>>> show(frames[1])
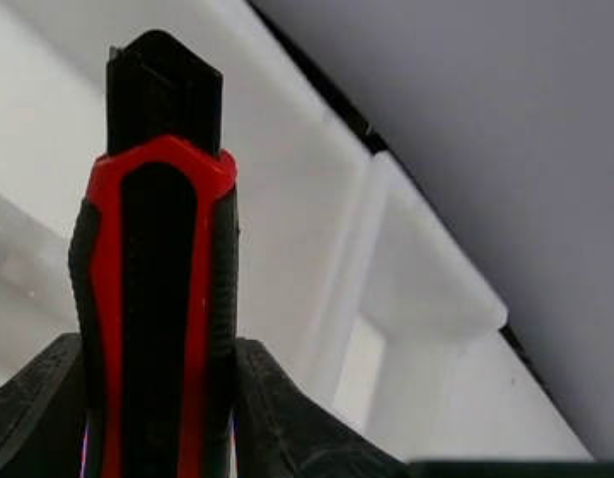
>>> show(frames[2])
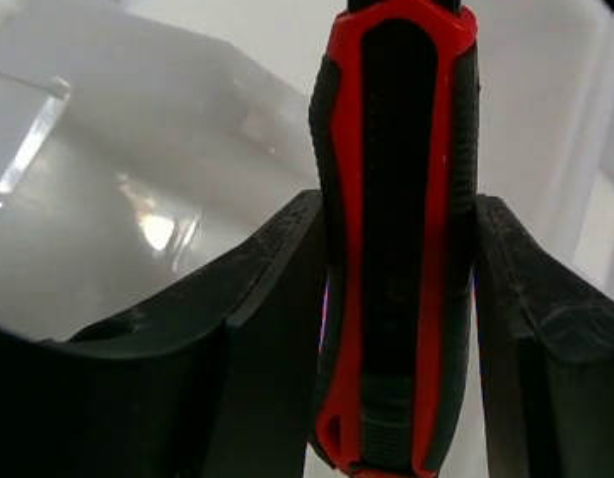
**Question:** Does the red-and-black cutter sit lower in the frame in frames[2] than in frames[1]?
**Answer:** no

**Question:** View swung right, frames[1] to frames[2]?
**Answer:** no

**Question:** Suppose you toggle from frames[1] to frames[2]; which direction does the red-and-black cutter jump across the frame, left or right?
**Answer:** right

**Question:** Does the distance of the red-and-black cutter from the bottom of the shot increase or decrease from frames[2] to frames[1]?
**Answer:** decrease

